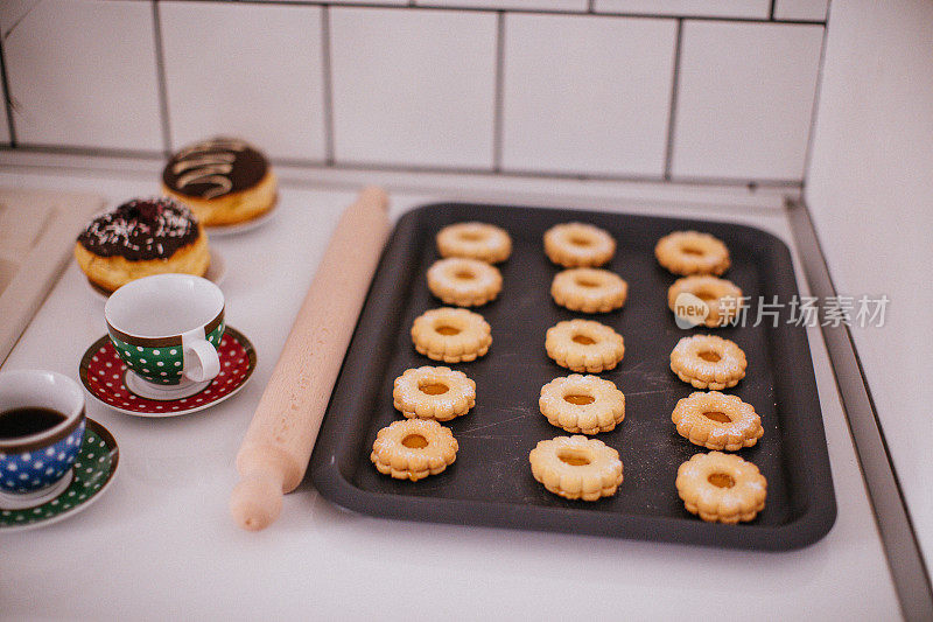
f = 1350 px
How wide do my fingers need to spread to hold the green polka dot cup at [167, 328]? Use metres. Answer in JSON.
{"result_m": 0.078}
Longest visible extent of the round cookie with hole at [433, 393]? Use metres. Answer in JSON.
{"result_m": 0.057}
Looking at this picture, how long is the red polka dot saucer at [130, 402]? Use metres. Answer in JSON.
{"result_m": 0.117}
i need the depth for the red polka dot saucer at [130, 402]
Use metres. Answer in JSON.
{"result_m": 0.916}
